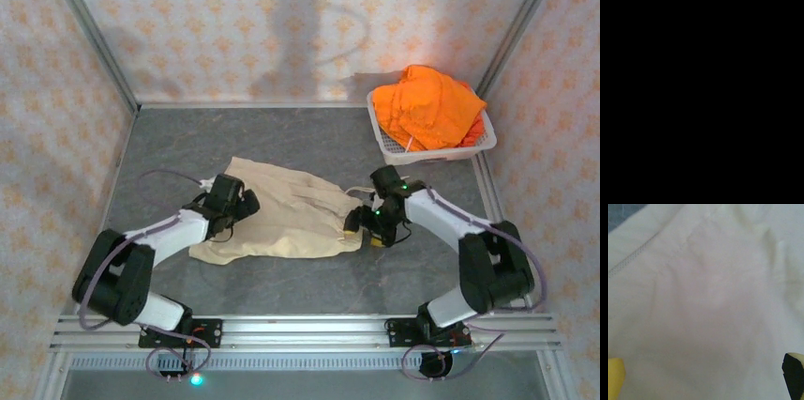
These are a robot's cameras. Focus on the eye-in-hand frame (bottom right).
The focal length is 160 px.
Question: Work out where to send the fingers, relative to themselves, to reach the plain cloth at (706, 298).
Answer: Right 0.1 inches, up 0.7 inches, forward 2.1 inches

